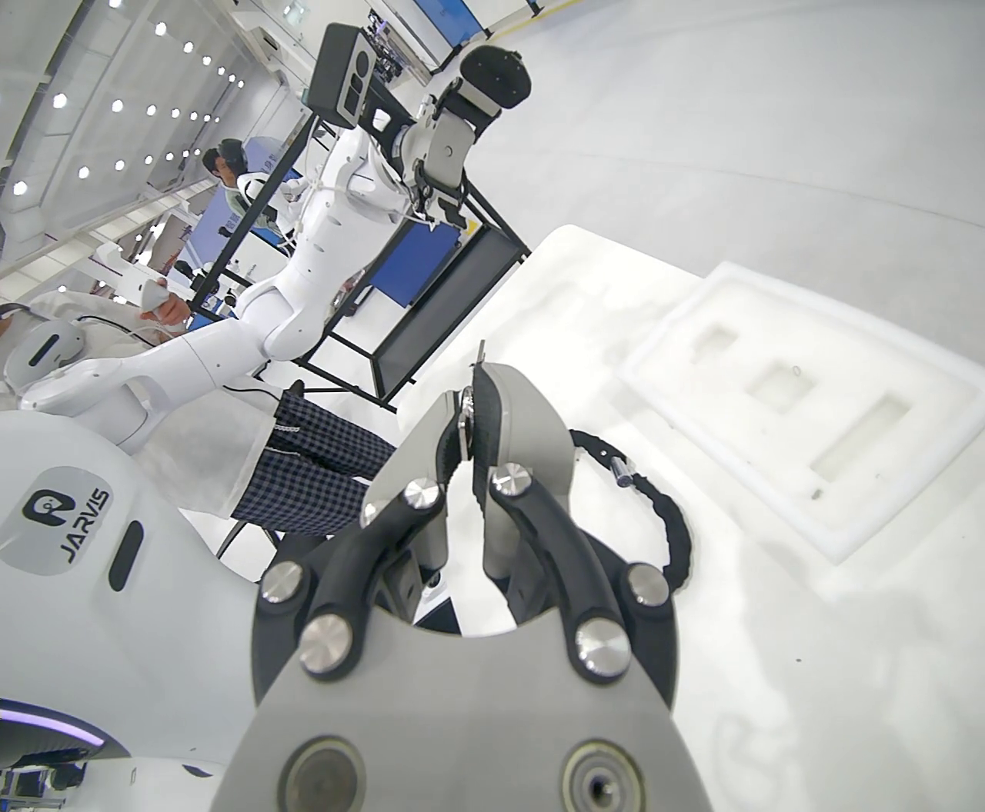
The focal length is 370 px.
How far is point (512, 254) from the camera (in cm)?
124.8
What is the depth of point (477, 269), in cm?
136.4
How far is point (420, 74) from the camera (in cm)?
490.3
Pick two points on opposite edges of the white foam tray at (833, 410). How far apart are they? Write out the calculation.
Actual size ≈ 20.7 cm
Edges: (735, 475), (872, 316)
Size in the image = √((872 - 735)² + (475 - 316)²) = 210 px
